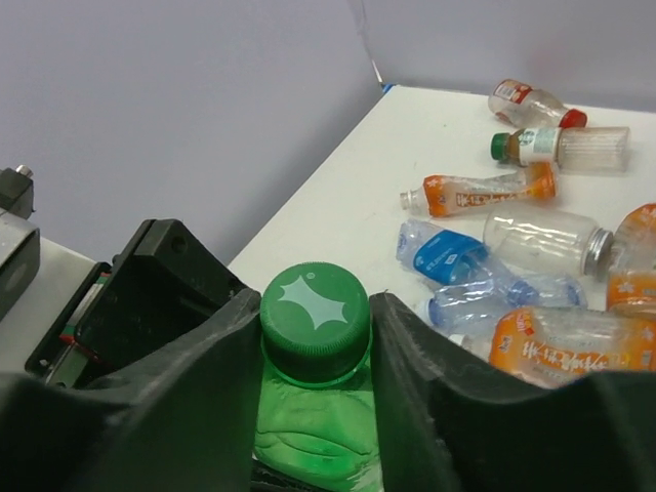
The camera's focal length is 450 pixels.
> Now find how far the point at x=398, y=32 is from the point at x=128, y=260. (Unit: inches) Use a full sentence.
Taking depth into account, the point at x=128, y=260 and the point at x=398, y=32 are 30.9 inches apart.
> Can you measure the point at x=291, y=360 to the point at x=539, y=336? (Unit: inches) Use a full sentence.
The estimated distance from the point at x=539, y=336 to the point at x=291, y=360 is 15.1 inches.
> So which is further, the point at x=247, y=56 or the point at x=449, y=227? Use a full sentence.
Of the two, the point at x=247, y=56 and the point at x=449, y=227, the farther is the point at x=247, y=56.
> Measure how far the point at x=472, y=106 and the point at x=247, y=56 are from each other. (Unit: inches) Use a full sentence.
A string stretched from the point at x=472, y=106 to the point at x=247, y=56 would measure 15.7 inches.
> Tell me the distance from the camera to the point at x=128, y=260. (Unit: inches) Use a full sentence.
In camera coordinates, the point at x=128, y=260 has a depth of 7.0 inches.
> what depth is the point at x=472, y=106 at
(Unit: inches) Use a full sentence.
The range from the camera to the point at x=472, y=106 is 31.0 inches.
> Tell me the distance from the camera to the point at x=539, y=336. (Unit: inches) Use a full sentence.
The camera's distance to the point at x=539, y=336 comes out to 16.7 inches.
